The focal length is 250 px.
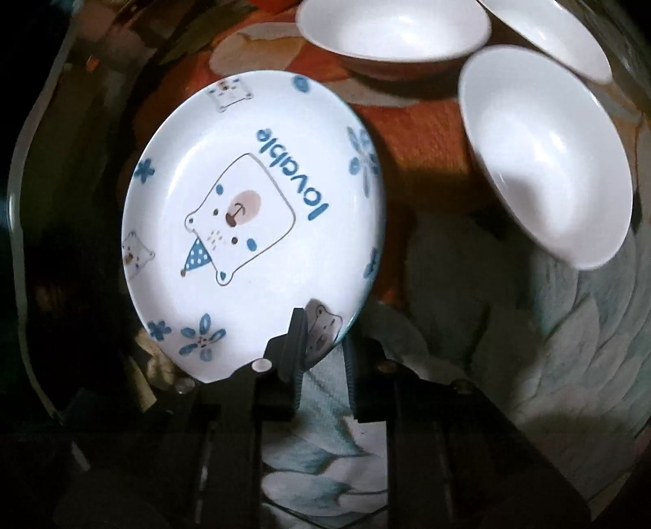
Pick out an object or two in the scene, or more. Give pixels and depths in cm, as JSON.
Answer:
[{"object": "plate", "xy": [252, 212], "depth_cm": 14.5}]

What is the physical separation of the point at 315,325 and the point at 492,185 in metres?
0.098

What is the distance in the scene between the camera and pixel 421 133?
122mm

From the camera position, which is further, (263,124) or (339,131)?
(263,124)

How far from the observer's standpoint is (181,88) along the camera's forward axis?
0.603 ft

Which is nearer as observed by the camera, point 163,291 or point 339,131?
point 339,131

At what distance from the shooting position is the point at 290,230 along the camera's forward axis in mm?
137

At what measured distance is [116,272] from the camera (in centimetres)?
20.6

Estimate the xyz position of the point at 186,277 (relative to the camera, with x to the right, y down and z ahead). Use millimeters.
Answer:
(-95, 13, 159)

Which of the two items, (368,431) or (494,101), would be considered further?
(368,431)

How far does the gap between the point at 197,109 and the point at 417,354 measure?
20.6cm

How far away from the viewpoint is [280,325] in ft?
0.442

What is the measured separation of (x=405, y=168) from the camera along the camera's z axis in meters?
0.125

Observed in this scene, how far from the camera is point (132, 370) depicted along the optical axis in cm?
20.3

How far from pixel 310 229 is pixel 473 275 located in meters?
0.091

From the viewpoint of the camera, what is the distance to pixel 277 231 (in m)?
0.140

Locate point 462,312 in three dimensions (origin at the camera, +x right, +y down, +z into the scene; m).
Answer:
(0.075, 0.029, 0.116)
